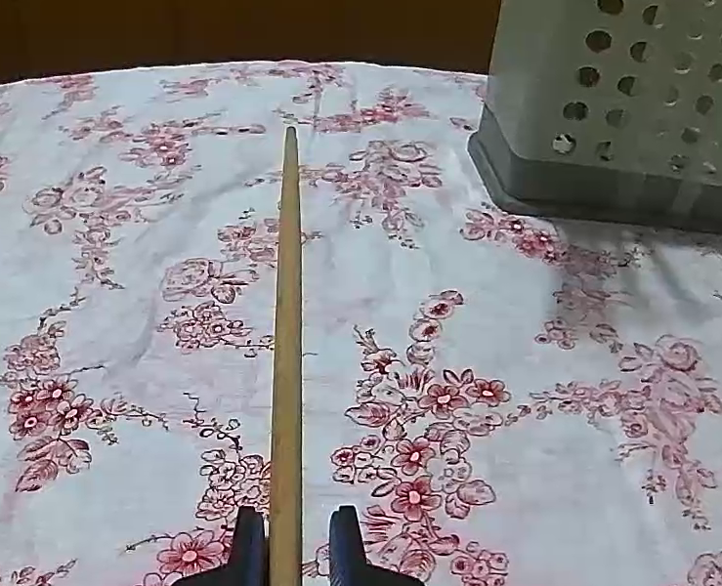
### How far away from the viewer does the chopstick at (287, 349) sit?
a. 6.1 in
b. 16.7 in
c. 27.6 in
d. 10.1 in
a

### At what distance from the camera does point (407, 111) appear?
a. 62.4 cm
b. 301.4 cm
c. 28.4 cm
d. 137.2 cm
c

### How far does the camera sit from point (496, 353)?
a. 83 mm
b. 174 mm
b

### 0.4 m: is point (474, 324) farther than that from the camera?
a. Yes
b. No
b

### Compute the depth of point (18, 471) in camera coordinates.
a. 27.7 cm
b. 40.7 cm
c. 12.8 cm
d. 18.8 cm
c

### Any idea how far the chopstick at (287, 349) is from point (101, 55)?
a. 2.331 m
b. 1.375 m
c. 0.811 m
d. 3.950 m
b

